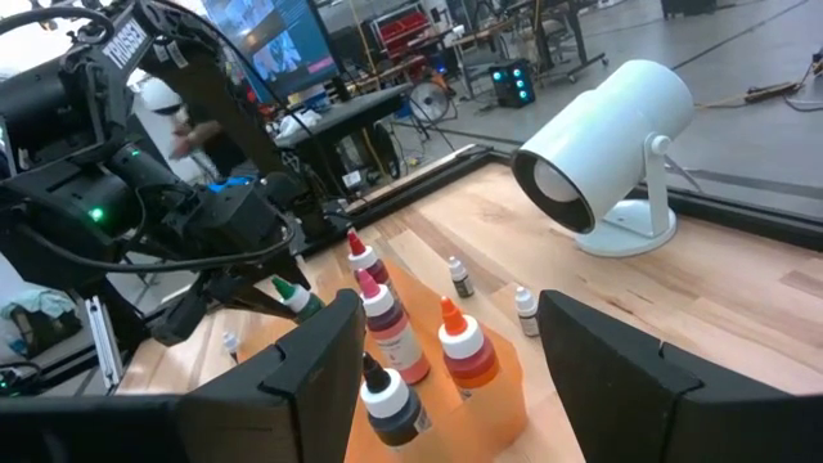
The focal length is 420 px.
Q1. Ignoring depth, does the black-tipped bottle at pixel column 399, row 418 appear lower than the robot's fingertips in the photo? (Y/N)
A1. Y

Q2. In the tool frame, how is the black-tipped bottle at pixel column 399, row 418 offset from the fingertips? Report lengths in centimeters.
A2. left 1.9, then down 13.8, then forward 10.1

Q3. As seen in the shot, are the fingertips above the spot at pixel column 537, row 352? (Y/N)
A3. Y

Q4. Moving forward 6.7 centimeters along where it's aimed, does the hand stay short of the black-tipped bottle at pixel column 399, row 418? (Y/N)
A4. Y

